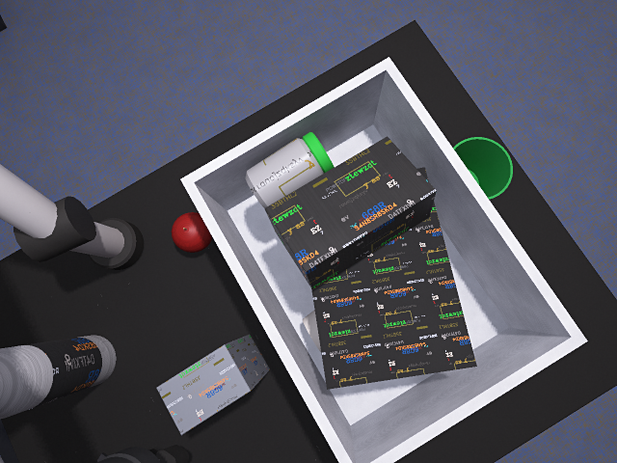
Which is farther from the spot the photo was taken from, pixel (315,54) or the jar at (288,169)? Pixel (315,54)
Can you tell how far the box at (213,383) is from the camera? ~49.2cm
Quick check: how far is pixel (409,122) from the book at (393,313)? ~24.5cm
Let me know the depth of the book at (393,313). ~49.9cm
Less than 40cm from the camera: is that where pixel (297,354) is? No
